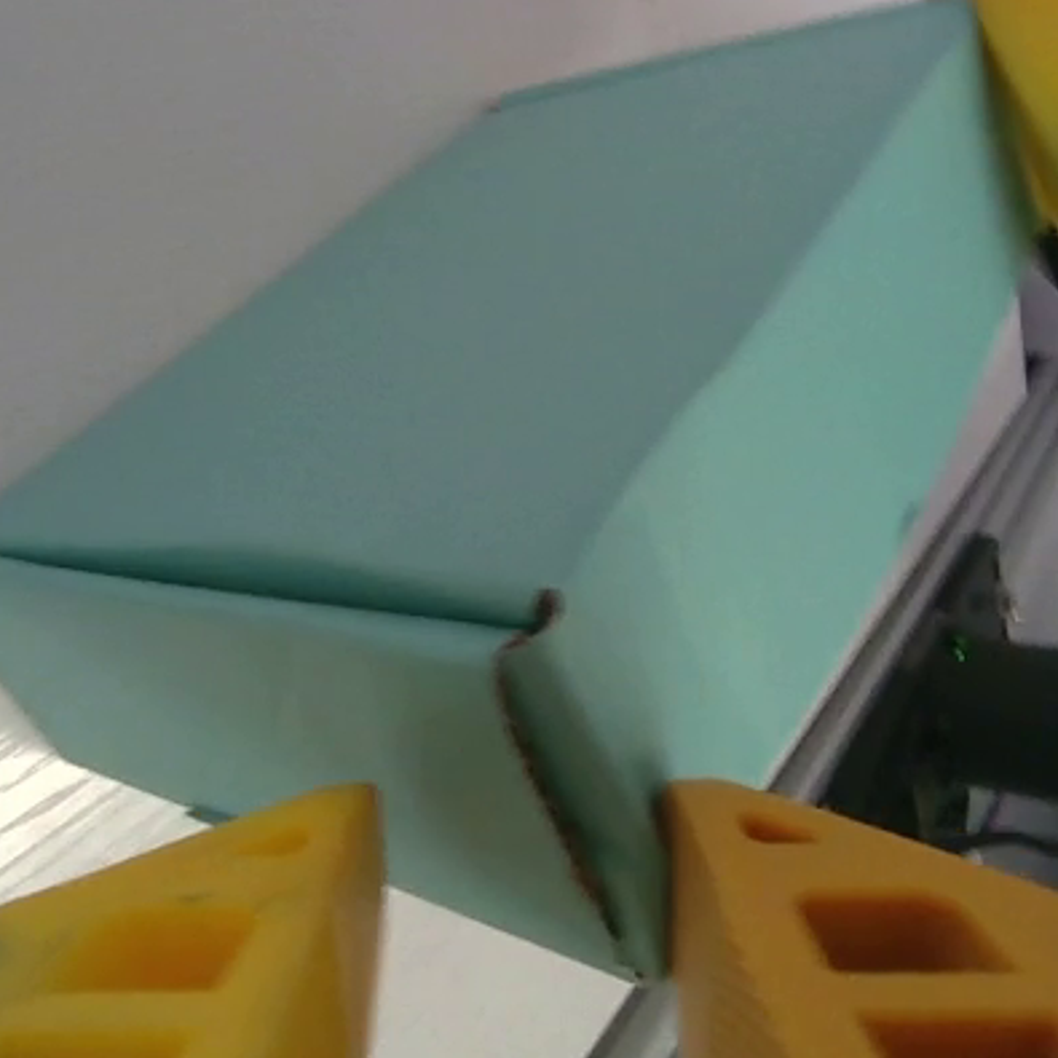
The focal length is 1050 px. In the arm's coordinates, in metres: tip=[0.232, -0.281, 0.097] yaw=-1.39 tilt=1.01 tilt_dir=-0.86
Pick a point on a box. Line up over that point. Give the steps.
Box: at (534, 368)
Spot straight below the gripper: (519, 836)
Error right in the picture ~ 0.012 m
Error up in the picture ~ 0.043 m
Picture right, in the arm's axes = (cos(yaw), sin(yaw)) = (cos(-1.39), sin(-1.39)) = (0.180, -0.984)
Picture up, in the arm's axes = (-sin(yaw), cos(yaw)) = (0.984, 0.180)
Move = error right * picture right + error up * picture up = 0.012 * (0.180, -0.984) + 0.043 * (0.984, 0.180) = (0.044, -0.004) m
Goal = tip + move = (0.232, -0.281) + (0.044, -0.004) = (0.276, -0.285) m
Length of the move = sqrt(0.044**2 + (-0.004)**2) = 0.044 m
Already lined up (within 0.02 m)? 0.044 >= 0.02, so no
